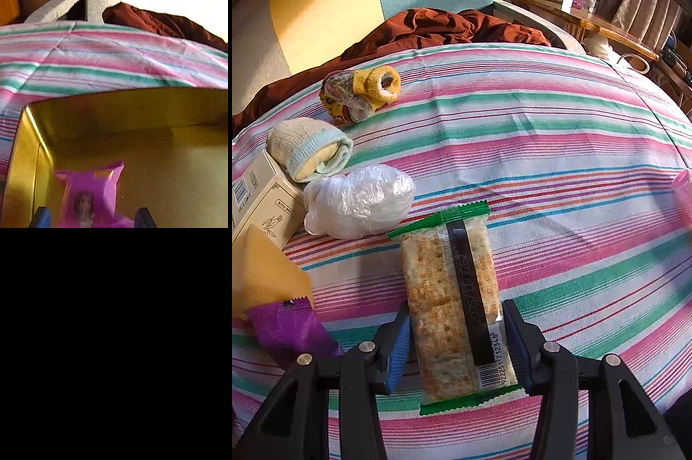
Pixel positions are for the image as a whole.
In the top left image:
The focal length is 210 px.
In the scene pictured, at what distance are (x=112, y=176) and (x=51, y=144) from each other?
3.13 inches

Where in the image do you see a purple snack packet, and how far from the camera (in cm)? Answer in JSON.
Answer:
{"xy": [90, 201], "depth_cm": 12.5}

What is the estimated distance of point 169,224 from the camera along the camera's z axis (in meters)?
0.143

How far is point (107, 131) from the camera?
201 millimetres

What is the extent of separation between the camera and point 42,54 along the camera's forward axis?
316 mm

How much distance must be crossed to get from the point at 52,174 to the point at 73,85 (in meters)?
0.125

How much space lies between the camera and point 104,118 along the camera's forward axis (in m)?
0.189

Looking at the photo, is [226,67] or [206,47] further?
[206,47]

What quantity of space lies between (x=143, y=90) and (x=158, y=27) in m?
0.324

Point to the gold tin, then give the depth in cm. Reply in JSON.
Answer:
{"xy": [159, 96], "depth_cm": 18.0}

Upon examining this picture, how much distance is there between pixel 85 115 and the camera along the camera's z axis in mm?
182

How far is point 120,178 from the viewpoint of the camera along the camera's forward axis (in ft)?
0.557

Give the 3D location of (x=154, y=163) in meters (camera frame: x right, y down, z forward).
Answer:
(0.038, 0.044, 0.181)

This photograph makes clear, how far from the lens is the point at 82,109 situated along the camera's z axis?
0.583ft

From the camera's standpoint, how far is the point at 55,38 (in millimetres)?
351

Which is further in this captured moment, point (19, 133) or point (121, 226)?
point (19, 133)

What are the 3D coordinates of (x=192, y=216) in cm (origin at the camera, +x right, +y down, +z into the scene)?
(6.8, 8.1, 14.7)

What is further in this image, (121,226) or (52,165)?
(52,165)
